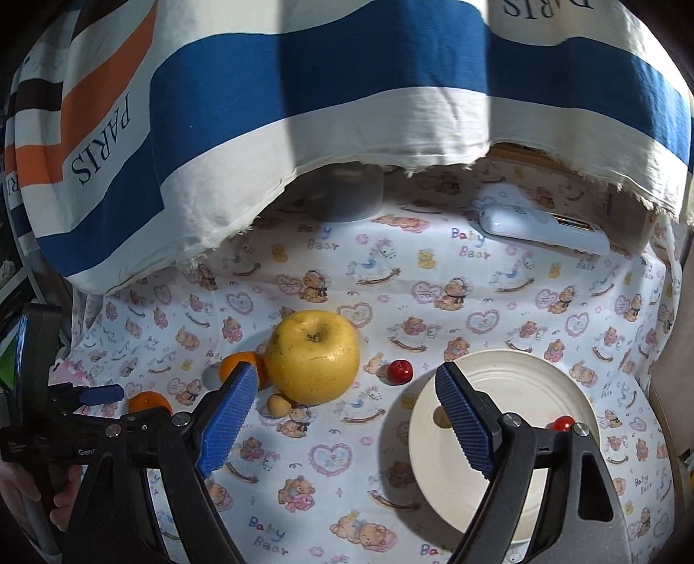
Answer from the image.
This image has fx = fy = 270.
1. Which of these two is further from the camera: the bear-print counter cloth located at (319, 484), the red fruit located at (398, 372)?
red fruit
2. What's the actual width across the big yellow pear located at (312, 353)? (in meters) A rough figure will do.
0.08
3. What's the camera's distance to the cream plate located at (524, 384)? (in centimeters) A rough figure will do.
22
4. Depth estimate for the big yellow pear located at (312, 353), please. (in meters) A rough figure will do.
0.21
